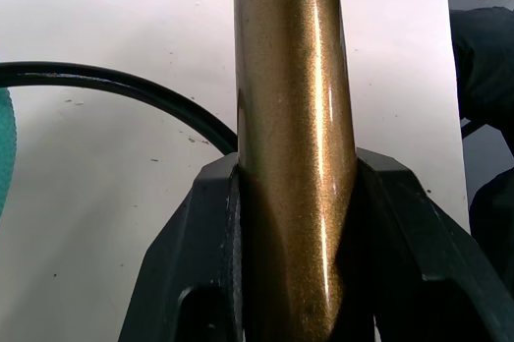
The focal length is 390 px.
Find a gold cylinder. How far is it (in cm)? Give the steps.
Location: (297, 144)
Edge pixels: (238, 125), (351, 122)
Size in the image = sqrt((351 - 238)^2 + (125 - 122)^2) = 113 px
Actual size: about 2.3 cm
Distance from the camera = focal length * actual size / size in the image = 390 * 2.3 / 113 = 7.9 cm
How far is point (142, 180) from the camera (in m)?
0.20
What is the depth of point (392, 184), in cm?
6.8
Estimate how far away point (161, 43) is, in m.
0.30
